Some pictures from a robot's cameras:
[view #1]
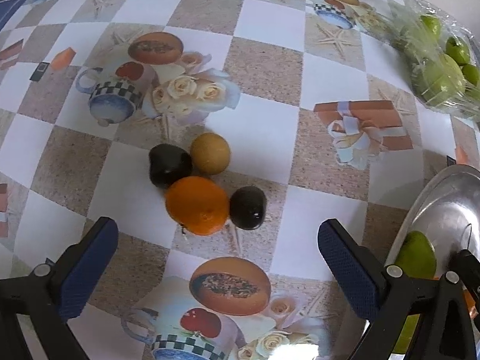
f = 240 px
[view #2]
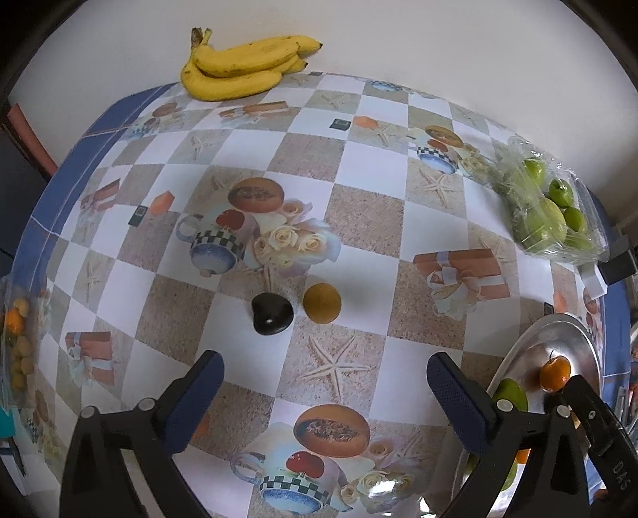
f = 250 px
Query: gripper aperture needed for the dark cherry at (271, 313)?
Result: 3 cm
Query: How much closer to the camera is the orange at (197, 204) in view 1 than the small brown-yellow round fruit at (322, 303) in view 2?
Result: 3 cm
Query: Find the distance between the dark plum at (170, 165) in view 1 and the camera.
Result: 14 cm
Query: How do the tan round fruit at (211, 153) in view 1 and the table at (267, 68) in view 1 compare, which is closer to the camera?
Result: the tan round fruit
